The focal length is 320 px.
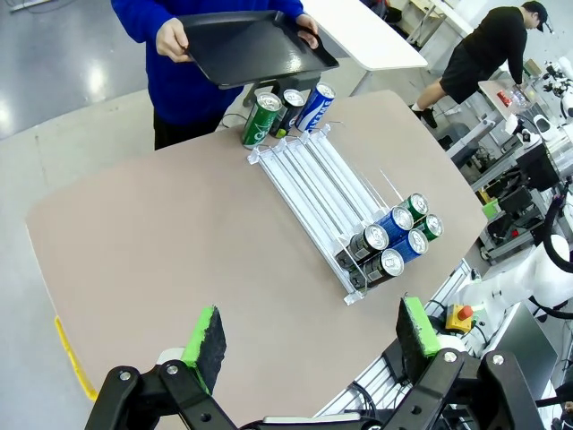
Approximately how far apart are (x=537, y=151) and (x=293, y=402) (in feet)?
1.993

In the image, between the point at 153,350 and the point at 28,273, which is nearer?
the point at 153,350

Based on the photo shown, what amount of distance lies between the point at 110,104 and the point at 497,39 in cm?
243.4

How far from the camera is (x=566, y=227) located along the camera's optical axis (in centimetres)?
172.9

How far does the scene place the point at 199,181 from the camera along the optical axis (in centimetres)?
62.5

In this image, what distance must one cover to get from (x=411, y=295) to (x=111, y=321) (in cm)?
62.9

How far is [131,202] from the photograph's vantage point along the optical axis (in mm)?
551

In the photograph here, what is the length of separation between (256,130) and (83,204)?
1.228 feet

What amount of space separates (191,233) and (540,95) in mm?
3008

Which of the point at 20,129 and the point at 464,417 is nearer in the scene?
the point at 464,417

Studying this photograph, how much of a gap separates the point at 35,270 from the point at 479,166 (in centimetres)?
339.8

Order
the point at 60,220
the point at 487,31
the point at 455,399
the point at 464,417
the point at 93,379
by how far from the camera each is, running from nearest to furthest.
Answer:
the point at 455,399
the point at 93,379
the point at 60,220
the point at 464,417
the point at 487,31

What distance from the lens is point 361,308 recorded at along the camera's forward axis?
0.642 meters

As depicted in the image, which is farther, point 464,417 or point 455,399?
point 464,417

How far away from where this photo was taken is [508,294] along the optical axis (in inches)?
31.19

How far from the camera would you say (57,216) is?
484 mm

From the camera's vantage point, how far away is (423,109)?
2.329 metres

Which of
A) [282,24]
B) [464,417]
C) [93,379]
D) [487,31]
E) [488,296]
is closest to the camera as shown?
[93,379]

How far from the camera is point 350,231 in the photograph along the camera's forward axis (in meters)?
0.710

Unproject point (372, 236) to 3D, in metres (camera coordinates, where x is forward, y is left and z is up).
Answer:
(0.569, -0.156, -0.032)

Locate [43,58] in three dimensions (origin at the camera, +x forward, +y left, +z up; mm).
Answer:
(1565, 1651, 1092)

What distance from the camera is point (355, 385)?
0.689 metres

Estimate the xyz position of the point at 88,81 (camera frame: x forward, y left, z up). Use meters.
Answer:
(1.628, 1.227, 0.851)
